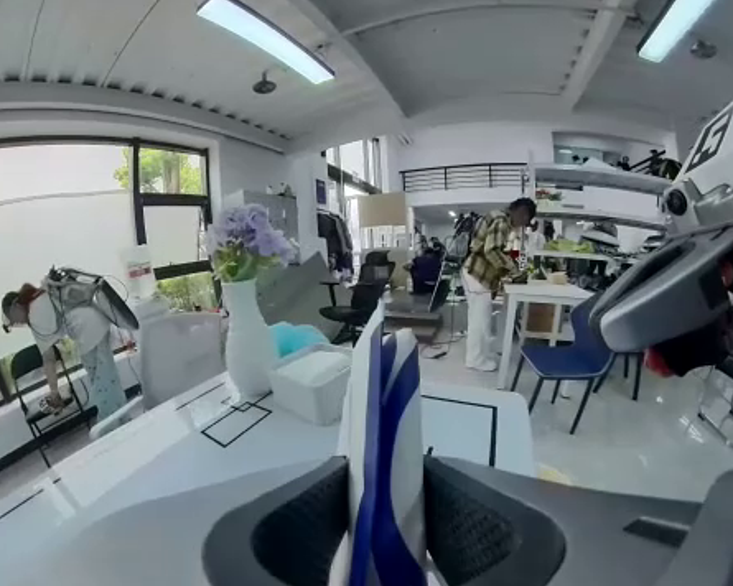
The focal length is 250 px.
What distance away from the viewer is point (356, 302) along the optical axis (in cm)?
278.9

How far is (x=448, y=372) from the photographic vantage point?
198.4 centimetres

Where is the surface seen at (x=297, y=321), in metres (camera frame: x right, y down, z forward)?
(-0.808, 0.324, 2.858)

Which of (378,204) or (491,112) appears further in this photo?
(378,204)

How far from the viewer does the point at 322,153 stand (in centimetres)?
455.4

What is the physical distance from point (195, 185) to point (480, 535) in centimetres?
377.7

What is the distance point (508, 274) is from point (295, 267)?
2559 mm

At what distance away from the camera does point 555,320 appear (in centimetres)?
194.3

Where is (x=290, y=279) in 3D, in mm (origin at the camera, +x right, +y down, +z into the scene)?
(-971, -193, 3187)

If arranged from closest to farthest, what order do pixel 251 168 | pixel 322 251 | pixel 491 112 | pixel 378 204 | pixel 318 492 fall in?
1. pixel 318 492
2. pixel 491 112
3. pixel 251 168
4. pixel 322 251
5. pixel 378 204

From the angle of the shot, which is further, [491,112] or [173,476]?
[491,112]

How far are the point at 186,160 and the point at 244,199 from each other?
1.05 meters

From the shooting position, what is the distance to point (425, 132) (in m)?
7.25

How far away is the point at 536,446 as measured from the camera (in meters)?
1.02

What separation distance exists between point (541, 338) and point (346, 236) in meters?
3.46

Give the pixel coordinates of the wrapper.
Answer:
(387,413)

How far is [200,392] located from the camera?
427 millimetres

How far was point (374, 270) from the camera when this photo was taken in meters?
2.77
